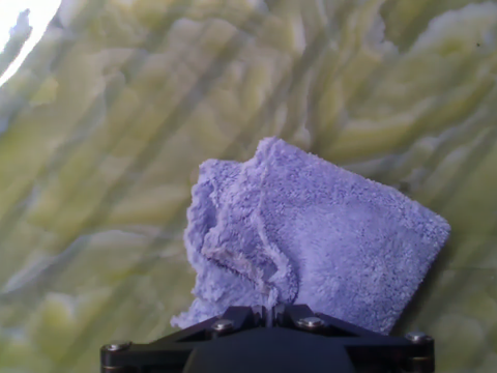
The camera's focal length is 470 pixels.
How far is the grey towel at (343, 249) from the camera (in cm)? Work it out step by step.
Actual size: about 12.5 cm
Opposite edges: (187, 226), (431, 262)
Apparent size = sqrt((431 - 187)^2 + (262 - 226)^2) = 247 px
Distance = focal length * actual size / apparent size = 470 * 12.5 / 247 = 23.8 cm
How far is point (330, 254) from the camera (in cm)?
23.2
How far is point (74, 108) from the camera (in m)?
0.285
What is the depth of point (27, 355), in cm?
28.9
